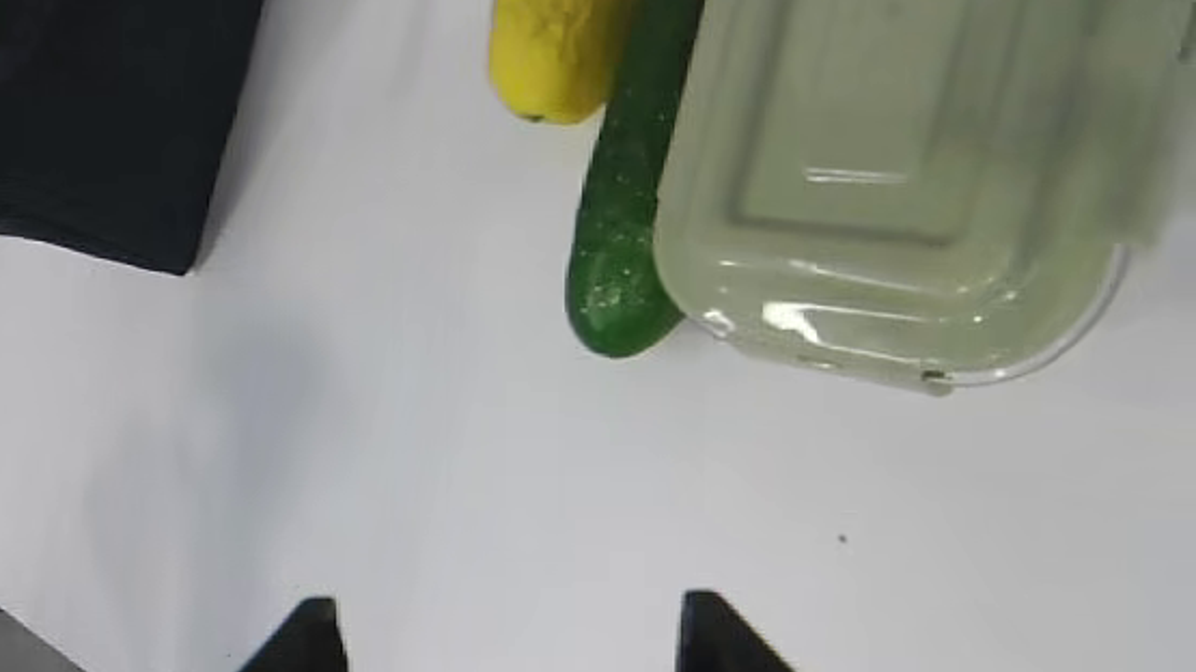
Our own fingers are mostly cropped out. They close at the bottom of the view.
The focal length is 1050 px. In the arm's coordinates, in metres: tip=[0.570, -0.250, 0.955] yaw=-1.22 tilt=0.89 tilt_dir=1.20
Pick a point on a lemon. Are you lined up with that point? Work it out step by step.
Lemon: pixel (554, 39)
Going straight down, the gripper lands at: (1001, 609)
Error right in the image ≈ -0.102 m
Error up in the image ≈ 0.164 m
Image right, in the arm's axes = (cos(yaw), sin(yaw)) = (cos(-1.22), sin(-1.22)) = (0.344, -0.939)
Image up, in the arm's axes = (-sin(yaw), cos(yaw)) = (0.939, 0.344)
Move = error right × image right + error up × image up = -0.102 × (0.344, -0.939) + 0.164 × (0.939, 0.344) = (0.119, 0.152) m
Goal = tip + move = (0.570, -0.250) + (0.119, 0.152) = (0.689, -0.098) m
Distance to move = √(0.119² + 0.152²) = 0.193 m
Lined up (within 0.02 m)? 0.193 ≥ 0.02, so no
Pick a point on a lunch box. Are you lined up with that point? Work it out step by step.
Lunch box: pixel (895, 162)
Going straight down, the gripper lands at: (1001, 609)
Error right in the image ≈ 0.003 m
Error up in the image ≈ 0.093 m
Image right, in the arm's axes = (cos(yaw), sin(yaw)) = (cos(-1.22), sin(-1.22)) = (0.344, -0.939)
Image up, in the arm's axes = (-sin(yaw), cos(yaw)) = (0.939, 0.344)
Move = error right × image right + error up × image up = 0.003 × (0.344, -0.939) + 0.093 × (0.939, 0.344) = (0.088, 0.029) m
Goal = tip + move = (0.570, -0.250) + (0.088, 0.029) = (0.658, -0.221) m
Distance to move = √(0.088² + 0.029²) = 0.093 m
Lined up (within 0.02 m)? 0.093 ≥ 0.02, so no
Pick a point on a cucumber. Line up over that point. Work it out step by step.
Cucumber: pixel (634, 194)
Going straight down, the gripper lands at: (1001, 609)
Error right in the image ≈ -0.077 m
Error up in the image ≈ 0.112 m
Image right, in the arm's axes = (cos(yaw), sin(yaw)) = (cos(-1.22), sin(-1.22)) = (0.344, -0.939)
Image up, in the arm's axes = (-sin(yaw), cos(yaw)) = (0.939, 0.344)
Move = error right × image right + error up × image up = -0.077 × (0.344, -0.939) + 0.112 × (0.939, 0.344) = (0.079, 0.111) m
Goal = tip + move = (0.570, -0.250) + (0.079, 0.111) = (0.649, -0.139) m
Distance to move = √(0.079² + 0.111²) = 0.136 m
Already lined up (within 0.02 m)? 0.136 ≥ 0.02, so no
